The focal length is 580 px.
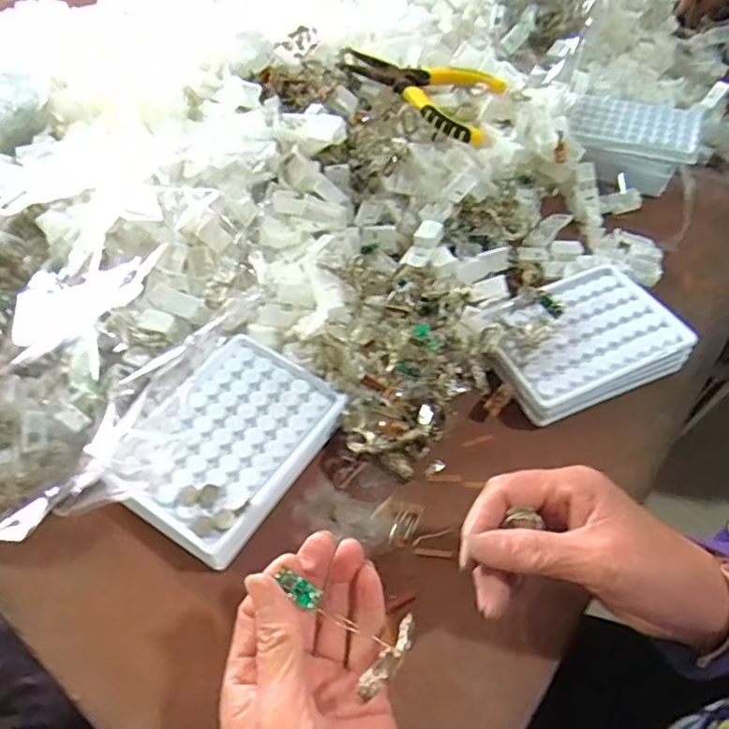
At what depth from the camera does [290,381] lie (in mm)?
388

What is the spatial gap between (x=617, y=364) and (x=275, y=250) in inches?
10.57

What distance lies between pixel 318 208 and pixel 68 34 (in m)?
0.600

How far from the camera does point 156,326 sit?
16.34 inches

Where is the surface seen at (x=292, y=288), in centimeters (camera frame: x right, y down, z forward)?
(-5.1, -5.4, 41.2)

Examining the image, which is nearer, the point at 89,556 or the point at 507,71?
the point at 89,556

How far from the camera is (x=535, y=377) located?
1.310 ft

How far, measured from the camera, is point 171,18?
0.798m

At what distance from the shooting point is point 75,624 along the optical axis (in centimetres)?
31.8

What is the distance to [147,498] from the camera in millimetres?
335

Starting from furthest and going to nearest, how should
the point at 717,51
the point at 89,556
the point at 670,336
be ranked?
the point at 717,51 > the point at 670,336 > the point at 89,556

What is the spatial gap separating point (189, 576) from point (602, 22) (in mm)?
777

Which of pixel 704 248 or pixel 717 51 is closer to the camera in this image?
pixel 704 248

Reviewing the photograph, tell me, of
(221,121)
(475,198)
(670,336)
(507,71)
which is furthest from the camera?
(507,71)

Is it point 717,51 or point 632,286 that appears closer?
point 632,286

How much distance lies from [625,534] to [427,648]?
126 millimetres

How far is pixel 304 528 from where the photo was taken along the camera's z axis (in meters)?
0.355

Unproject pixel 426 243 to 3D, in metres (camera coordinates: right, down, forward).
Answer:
(0.050, -0.098, 0.466)

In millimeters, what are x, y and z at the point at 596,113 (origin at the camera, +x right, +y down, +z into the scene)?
(243, -263, 607)

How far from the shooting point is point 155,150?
460mm

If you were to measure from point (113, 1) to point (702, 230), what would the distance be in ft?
2.867

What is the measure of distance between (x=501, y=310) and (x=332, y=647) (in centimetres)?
26.7

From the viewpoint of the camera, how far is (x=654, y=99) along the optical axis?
2.082 feet
